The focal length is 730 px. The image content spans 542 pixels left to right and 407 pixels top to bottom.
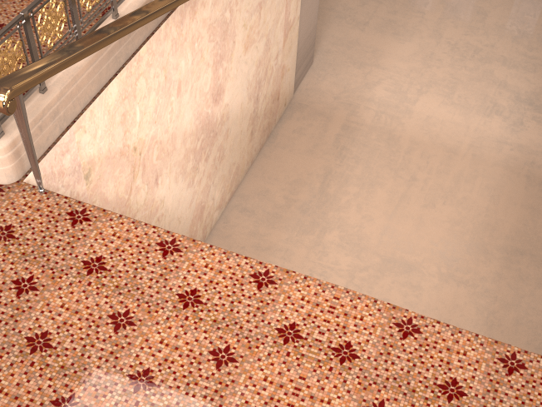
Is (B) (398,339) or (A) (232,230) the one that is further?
(A) (232,230)

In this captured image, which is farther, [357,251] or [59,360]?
[357,251]

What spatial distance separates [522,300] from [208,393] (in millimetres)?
5185

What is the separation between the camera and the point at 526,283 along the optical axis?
789 cm

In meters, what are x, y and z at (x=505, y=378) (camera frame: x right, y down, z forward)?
(1.20, 0.89, 3.62)

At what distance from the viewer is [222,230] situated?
824cm

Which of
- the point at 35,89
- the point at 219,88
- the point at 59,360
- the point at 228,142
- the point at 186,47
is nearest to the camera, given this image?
the point at 59,360

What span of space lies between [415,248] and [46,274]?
16.6 ft

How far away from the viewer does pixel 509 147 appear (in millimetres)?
9440

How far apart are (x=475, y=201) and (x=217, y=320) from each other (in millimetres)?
5672

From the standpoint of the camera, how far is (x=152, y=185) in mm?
6287

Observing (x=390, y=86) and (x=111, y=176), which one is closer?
(x=111, y=176)

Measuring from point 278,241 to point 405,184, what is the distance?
1.83 metres

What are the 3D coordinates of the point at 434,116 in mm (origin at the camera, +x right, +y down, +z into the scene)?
(2170, -1149, 9806)

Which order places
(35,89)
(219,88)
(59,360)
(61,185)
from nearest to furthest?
(59,360), (35,89), (61,185), (219,88)

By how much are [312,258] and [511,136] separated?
346 cm

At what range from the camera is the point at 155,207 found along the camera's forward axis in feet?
21.3

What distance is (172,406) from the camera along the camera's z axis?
344 cm

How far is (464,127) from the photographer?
9.67 metres

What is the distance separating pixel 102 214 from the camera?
428 centimetres

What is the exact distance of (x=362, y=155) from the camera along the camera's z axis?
9.21 meters

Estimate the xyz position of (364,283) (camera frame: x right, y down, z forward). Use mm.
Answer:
(1006, 856, 7795)

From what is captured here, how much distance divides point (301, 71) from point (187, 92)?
12.5 feet
